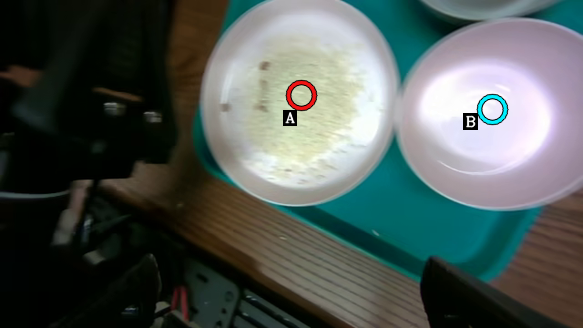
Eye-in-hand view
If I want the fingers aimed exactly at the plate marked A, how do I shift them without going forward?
right 1.0 centimetres and up 1.6 centimetres

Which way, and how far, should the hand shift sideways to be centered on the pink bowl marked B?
right 15.4 centimetres

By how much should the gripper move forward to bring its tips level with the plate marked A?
approx. 19.3 centimetres

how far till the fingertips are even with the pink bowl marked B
approx. 15.0 centimetres

